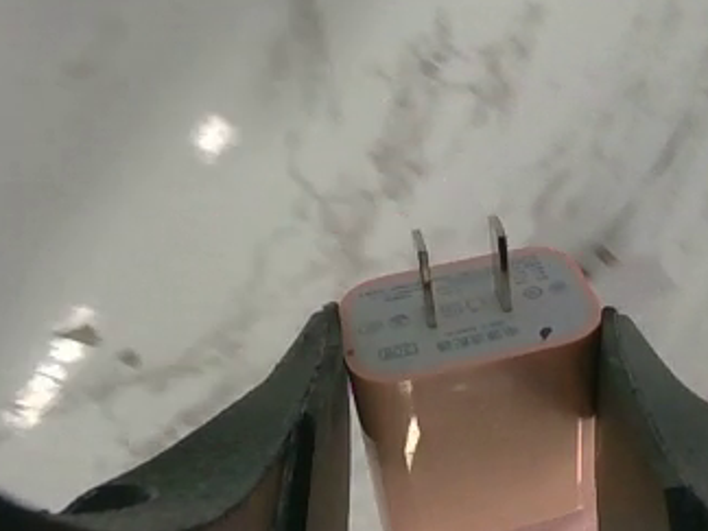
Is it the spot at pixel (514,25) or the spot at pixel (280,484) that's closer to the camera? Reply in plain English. Pretty sure it's the spot at pixel (280,484).
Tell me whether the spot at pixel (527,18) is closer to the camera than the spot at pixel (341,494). No
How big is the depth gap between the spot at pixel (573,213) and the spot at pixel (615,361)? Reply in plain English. Approximately 28.3 cm.
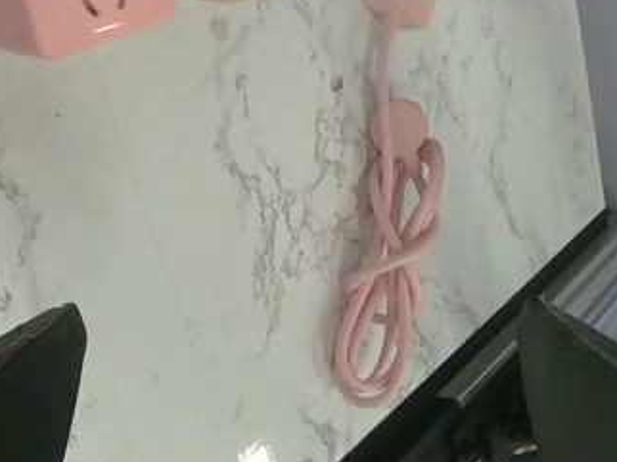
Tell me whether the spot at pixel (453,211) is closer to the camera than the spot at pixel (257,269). No
